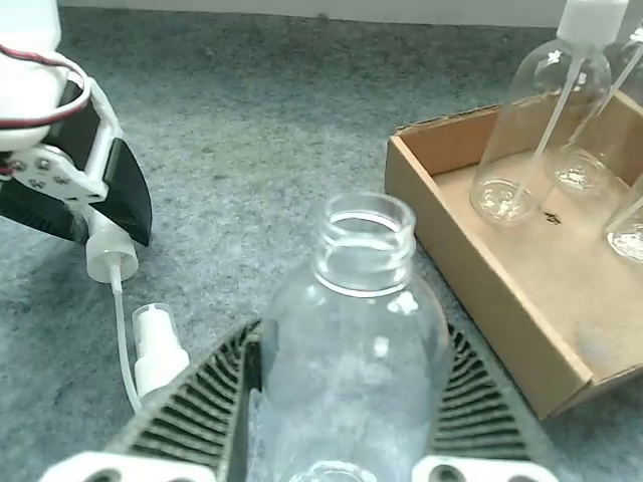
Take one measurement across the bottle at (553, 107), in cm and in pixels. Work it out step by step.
Physical size ~ 3.6 cm
Endpoints: (511, 84), (578, 122)
Size in pixels = sqrt((578 - 511)**2 + (122 - 84)**2) = 77 px
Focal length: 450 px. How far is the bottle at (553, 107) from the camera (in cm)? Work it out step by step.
Depth = focal length * physical size / size in pixels = 450 * 3.6 / 77 = 21.0 cm
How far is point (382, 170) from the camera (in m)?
0.291
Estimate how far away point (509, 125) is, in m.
0.229
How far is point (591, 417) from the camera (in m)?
0.197
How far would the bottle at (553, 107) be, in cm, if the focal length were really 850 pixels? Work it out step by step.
Depth = focal length * physical size / size in pixels = 850 * 3.6 / 77 = 39.7 cm
